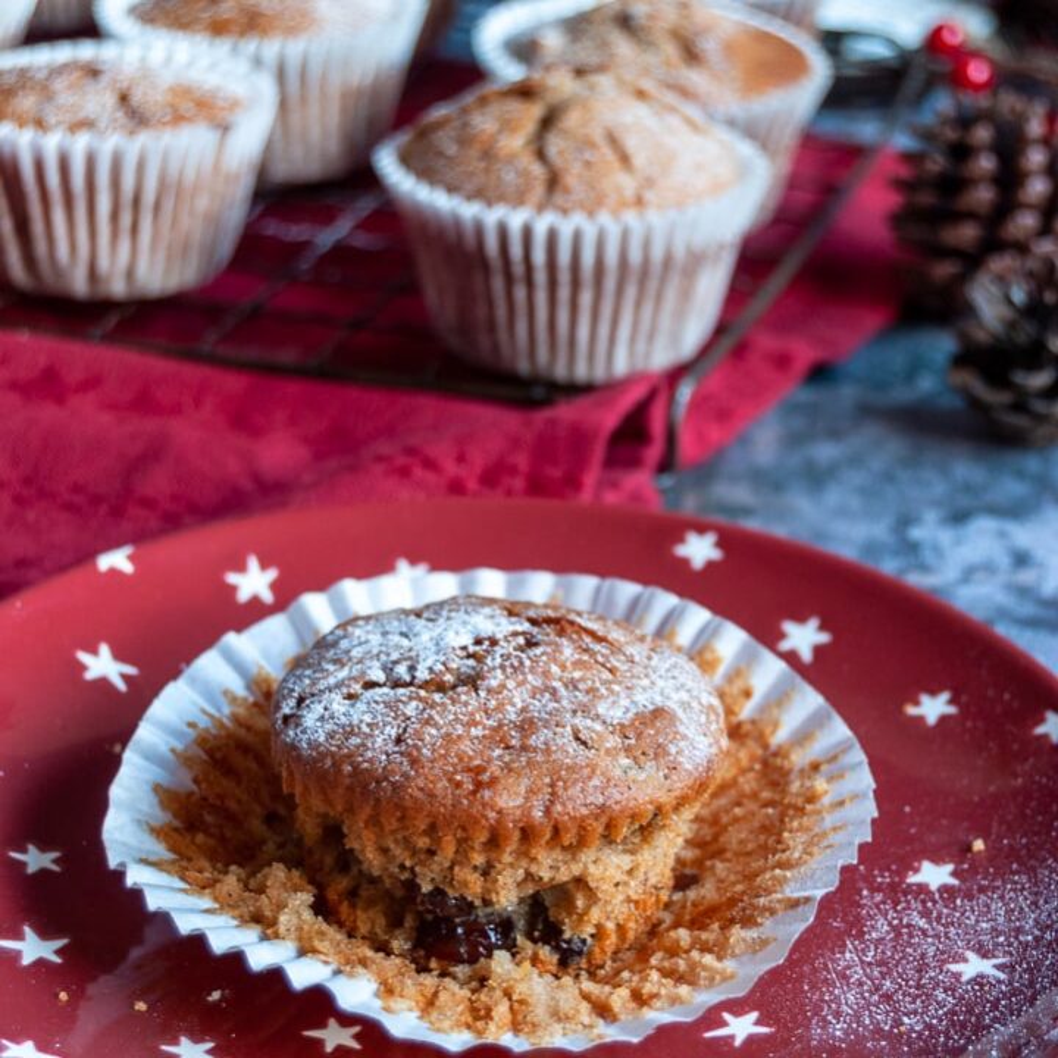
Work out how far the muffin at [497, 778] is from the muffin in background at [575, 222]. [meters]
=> 0.191m
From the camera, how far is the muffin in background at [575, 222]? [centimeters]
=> 50.1cm
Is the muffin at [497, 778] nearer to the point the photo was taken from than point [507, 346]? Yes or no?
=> yes
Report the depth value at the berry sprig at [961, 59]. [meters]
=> 0.601m
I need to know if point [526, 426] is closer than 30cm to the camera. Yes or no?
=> no
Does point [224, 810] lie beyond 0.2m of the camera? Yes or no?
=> yes
